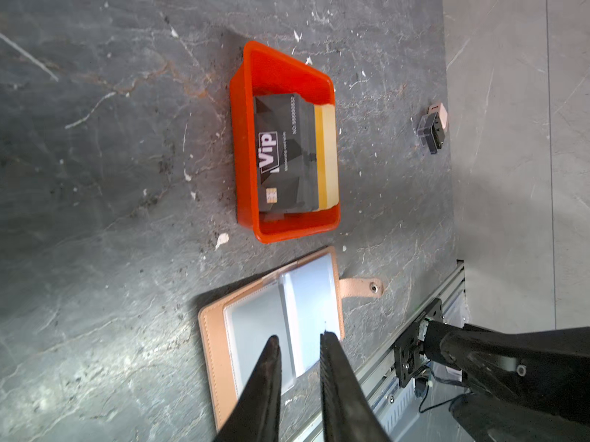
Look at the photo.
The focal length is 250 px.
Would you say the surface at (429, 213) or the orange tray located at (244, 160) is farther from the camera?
surface at (429, 213)
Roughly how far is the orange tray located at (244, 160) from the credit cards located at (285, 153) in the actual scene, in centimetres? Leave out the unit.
3.6
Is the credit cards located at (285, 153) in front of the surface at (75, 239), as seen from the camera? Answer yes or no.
No.
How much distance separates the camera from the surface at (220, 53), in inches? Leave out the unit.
7.6
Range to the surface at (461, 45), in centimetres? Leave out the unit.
58.7
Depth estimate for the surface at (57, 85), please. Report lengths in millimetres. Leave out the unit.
133
